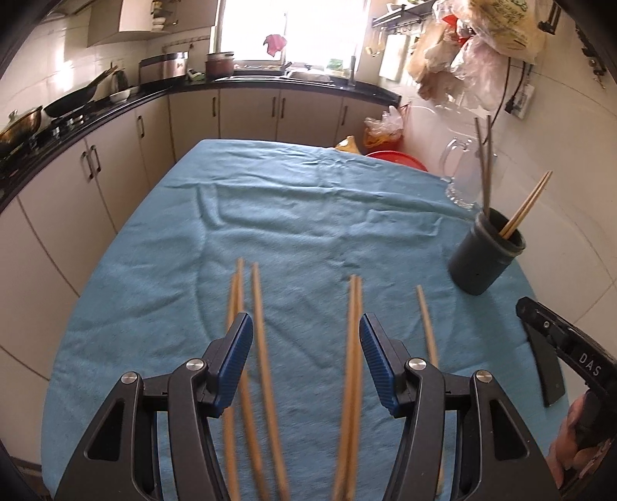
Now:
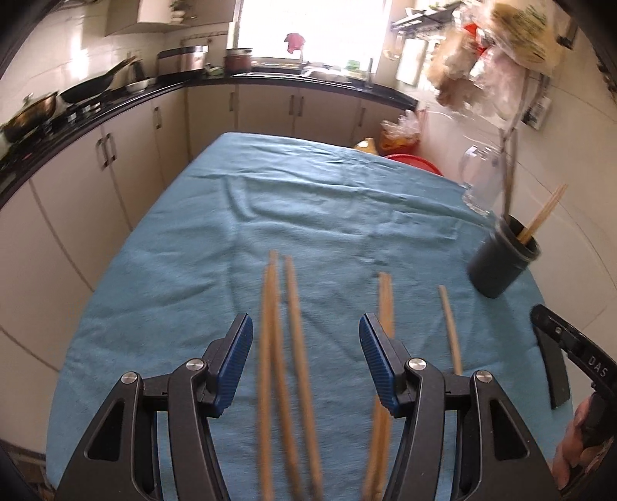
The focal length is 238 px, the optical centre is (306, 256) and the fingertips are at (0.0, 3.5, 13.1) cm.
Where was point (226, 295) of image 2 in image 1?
[194, 305]
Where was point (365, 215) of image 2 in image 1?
[338, 216]
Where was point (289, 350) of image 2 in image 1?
[254, 358]
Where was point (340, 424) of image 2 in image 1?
[307, 432]
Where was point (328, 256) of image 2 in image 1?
[297, 260]
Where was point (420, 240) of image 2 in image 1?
[397, 239]
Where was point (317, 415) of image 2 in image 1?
[282, 422]
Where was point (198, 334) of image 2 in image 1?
[168, 344]
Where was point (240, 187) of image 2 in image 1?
[212, 195]
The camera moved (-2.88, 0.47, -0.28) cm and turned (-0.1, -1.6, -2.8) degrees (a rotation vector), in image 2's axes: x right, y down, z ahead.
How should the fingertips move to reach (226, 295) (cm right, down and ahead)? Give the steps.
In image 1: (194, 305)
Lens distortion: too large to triangulate
Estimated depth ~ 21.3 cm
Right of the camera ~ -7.6 cm
Down from the camera ~ 3.7 cm
Offset = (right, down, depth) - fingertips = (-7.6, 3.7, 21.3) - (0.0, 3.5, 13.1) = (-7.6, 0.2, 8.2) cm
Between the fingers? no
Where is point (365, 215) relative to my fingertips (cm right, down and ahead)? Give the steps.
In image 1: (338, 216)
Lens distortion: too large to triangulate
Estimated depth ~ 33.9 cm
Right of the camera ~ 8.6 cm
Down from the camera ~ -6.1 cm
Offset = (right, down, depth) - fingertips = (8.6, -6.1, 33.9) - (0.0, 3.5, 13.1) = (8.6, -9.6, 20.8) cm
Between the fingers? no
